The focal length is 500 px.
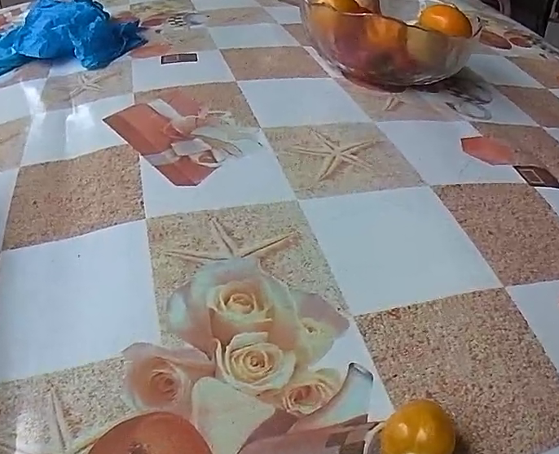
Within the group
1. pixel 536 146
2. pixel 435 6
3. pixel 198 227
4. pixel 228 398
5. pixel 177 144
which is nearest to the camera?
pixel 228 398

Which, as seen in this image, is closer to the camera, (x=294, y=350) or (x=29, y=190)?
(x=294, y=350)

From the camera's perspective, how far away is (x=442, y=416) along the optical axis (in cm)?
12.0

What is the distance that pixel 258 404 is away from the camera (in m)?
0.136

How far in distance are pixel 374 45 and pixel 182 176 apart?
0.149 meters

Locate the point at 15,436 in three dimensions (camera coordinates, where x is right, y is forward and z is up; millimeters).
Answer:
(-78, 122, -57)

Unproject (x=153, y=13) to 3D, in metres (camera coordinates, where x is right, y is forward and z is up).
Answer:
(-0.118, 0.448, 0.213)

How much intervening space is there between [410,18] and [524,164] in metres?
0.171

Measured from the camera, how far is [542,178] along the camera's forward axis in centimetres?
24.8

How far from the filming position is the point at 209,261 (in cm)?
18.0

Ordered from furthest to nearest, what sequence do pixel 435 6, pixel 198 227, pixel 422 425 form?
1. pixel 435 6
2. pixel 198 227
3. pixel 422 425

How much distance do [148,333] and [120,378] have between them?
0.062 ft

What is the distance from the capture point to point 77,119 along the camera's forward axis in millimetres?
270

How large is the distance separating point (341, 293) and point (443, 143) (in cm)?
13.3

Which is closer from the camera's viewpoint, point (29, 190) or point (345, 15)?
point (29, 190)

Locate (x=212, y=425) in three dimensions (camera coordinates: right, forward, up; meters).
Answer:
(-0.019, 0.130, -0.054)

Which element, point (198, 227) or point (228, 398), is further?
point (198, 227)

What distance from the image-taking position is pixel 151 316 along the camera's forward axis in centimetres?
15.9

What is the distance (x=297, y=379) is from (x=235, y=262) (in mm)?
54

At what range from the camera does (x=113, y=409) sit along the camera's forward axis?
131 mm

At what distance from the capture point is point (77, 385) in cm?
13.8

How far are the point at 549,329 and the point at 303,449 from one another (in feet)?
0.342

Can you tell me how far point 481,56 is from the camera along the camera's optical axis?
400 mm
